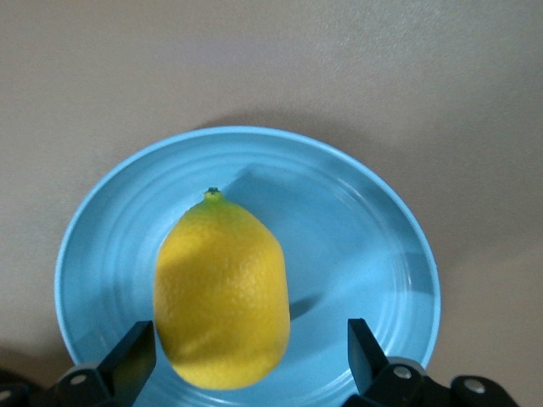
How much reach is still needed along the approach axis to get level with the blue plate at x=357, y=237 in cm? The forward distance from the fingertips along the gripper's pointing direction to the blue plate is 1.2 cm.
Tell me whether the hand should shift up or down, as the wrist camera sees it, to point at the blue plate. In the wrist camera image, pointing straight at the blue plate requires the gripper to move up.
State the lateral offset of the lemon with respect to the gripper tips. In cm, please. The arm's lateral step to align the jaws with the lemon is 0.9 cm left.
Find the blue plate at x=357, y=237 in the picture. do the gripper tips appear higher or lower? In the picture, the gripper tips appear lower than the blue plate at x=357, y=237.
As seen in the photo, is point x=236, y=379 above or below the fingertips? Point x=236, y=379 appears below the fingertips in the photo.
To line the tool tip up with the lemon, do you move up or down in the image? For pointing at the lemon, the required shift in the wrist image is up.
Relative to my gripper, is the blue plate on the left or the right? Measured against the claw, the blue plate lies right.
